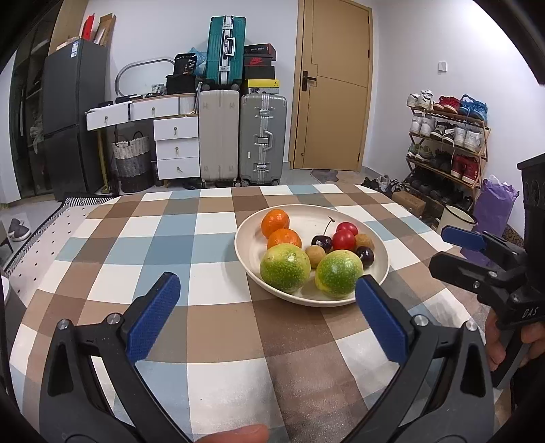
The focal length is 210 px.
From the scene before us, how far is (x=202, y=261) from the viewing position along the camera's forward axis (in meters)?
0.245

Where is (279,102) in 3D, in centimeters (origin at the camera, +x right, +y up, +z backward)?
(9.5, 80.0, -136.2)

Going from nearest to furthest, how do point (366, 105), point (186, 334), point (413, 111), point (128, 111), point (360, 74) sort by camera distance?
point (186, 334)
point (128, 111)
point (413, 111)
point (360, 74)
point (366, 105)

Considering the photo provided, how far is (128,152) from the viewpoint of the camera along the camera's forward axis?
1.296 m

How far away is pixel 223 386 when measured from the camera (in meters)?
0.116

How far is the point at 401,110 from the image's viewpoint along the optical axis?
1582 mm

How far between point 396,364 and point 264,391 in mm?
119

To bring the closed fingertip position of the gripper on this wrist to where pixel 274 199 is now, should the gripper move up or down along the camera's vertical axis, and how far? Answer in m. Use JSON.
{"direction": "up", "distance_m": 0.062}

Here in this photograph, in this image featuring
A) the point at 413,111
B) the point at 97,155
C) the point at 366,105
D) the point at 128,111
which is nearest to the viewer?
the point at 128,111

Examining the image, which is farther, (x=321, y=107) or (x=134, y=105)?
(x=321, y=107)

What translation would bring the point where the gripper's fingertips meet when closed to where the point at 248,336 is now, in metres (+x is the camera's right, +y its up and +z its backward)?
(-0.016, -0.073, -0.032)

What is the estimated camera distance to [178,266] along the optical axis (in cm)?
23.3

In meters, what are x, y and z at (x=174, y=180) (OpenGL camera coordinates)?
(-0.752, 0.275, -1.584)

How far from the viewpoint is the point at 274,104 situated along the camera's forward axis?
1363 millimetres

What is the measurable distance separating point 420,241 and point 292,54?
2057 mm

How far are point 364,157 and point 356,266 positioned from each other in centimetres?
250.3

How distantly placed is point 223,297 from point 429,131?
1612 mm

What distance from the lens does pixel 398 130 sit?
1695mm

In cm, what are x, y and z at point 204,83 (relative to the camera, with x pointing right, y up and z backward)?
(-45.3, 95.6, -127.6)

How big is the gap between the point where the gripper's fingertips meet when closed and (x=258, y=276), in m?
0.096

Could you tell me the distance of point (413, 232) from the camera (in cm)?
32.8

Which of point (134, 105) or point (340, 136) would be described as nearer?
point (134, 105)

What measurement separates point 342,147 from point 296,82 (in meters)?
0.880

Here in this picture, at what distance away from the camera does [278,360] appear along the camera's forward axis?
0.141 m

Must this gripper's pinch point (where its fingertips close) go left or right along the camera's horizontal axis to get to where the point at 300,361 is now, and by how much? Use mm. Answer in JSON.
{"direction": "right", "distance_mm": 29}

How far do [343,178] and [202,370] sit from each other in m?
2.151

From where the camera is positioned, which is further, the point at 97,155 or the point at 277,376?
the point at 97,155
